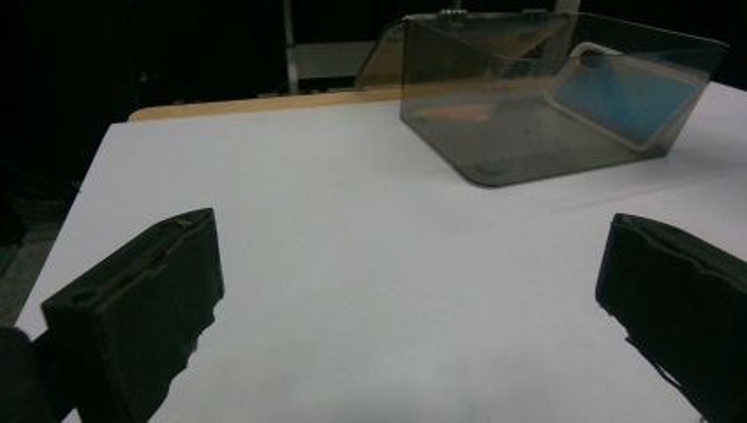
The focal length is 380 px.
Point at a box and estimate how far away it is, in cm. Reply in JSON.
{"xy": [548, 94], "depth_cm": 26.5}
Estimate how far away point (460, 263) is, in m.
0.233
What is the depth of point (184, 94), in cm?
169.6
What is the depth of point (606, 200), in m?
0.297
